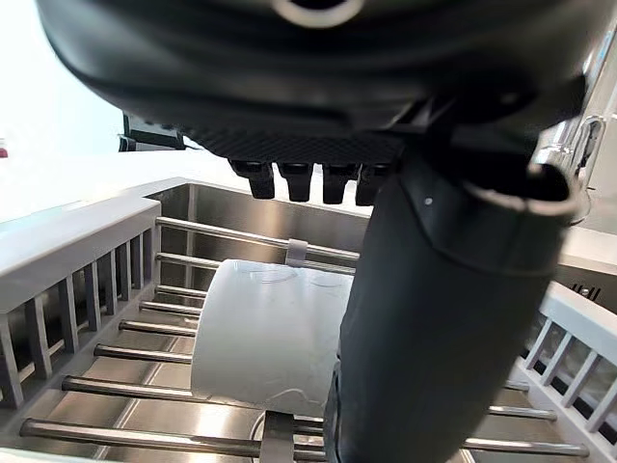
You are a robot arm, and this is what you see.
Q1. does pixel (13, 249) sit closer to the lens than pixel (476, 342) does
Options: No | Yes
A1. No

Q2. does the cup seen at (271, 334) sit closer to the lens than pixel (148, 216) does
Options: Yes | No
A2. Yes

Q3. does pixel (12, 242) sit closer to the lens than pixel (115, 269) does
Options: Yes | No
A3. Yes

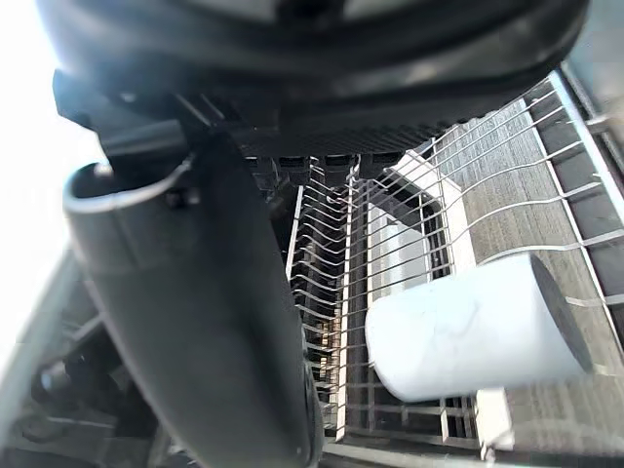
Q4. does the white cup seen at (469, 327) sit closer to the lens than pixel (215, 175) does
Options: No | Yes
A4. No

Q5. does pixel (51, 337) sit closer to the lens than pixel (107, 41) does
Options: No | Yes
A5. No

Q6. does pixel (309, 390) sit closer to the lens than pixel (175, 383) does
Options: No | Yes
A6. No

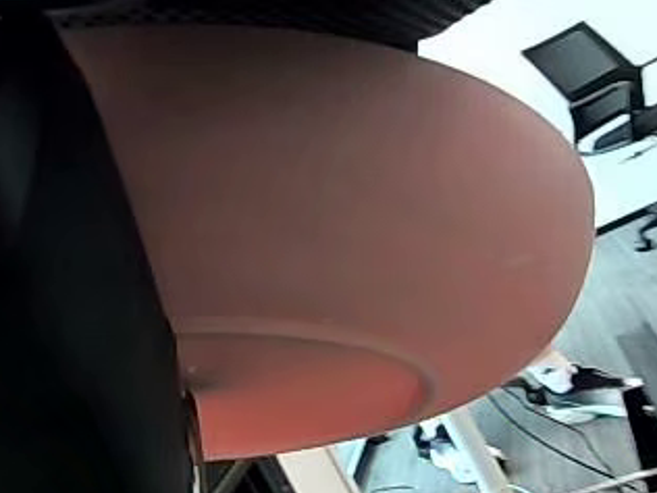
Q7. does pixel (547, 321) sit closer to the lens than pixel (104, 30) does
Options: No | Yes
A7. No

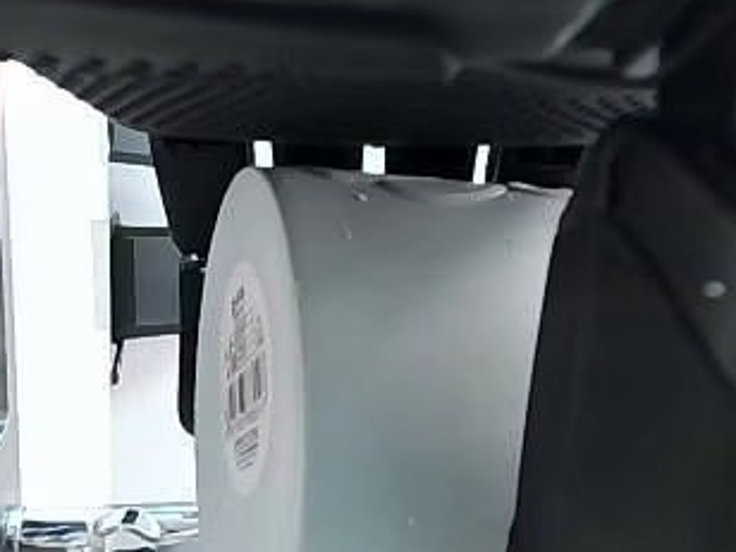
Q8. does pixel (166, 132) sit closer to the lens than pixel (476, 256) does
Options: No | Yes
A8. No

